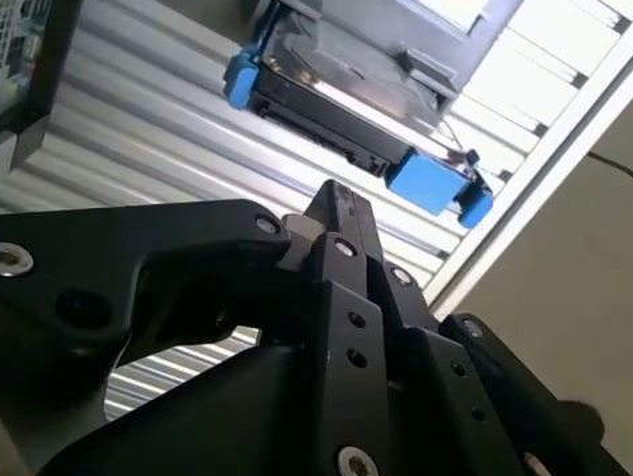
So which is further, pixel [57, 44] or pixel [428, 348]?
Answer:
pixel [57, 44]
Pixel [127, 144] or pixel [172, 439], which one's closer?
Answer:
pixel [172, 439]
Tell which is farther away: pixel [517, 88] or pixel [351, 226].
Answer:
pixel [517, 88]
